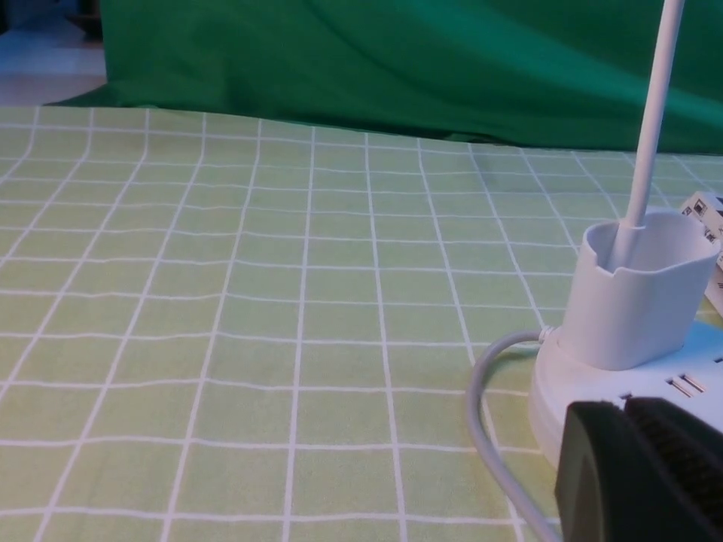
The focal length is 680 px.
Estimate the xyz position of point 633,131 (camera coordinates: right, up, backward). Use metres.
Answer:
(0.247, 0.127, -0.623)

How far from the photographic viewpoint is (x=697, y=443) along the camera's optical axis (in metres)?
0.100

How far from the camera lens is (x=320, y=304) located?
420mm

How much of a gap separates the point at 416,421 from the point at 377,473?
0.126 feet

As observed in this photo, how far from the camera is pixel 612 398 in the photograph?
309 millimetres

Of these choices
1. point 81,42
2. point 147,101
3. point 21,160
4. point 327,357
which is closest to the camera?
point 327,357

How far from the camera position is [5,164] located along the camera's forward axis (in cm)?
56.6

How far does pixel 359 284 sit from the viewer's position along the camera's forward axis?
0.440 meters

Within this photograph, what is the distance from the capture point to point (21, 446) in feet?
1.039

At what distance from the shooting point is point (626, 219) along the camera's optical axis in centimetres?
32.9

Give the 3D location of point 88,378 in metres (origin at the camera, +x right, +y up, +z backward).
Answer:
(-0.143, -0.056, -0.357)

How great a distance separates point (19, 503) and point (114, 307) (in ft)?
0.466

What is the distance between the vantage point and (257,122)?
2.131 feet

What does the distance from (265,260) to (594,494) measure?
0.379m

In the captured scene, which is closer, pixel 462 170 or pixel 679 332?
pixel 679 332

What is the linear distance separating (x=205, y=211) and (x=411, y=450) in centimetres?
27.4

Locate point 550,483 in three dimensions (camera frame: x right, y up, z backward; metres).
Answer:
(0.085, -0.095, -0.304)

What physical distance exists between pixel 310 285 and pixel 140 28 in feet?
1.114

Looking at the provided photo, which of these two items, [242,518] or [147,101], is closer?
[242,518]

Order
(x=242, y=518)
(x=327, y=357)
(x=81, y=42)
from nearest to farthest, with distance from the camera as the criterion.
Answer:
1. (x=242, y=518)
2. (x=327, y=357)
3. (x=81, y=42)

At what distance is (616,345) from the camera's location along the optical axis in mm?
317

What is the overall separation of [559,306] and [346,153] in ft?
0.857

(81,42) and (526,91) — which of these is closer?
(526,91)
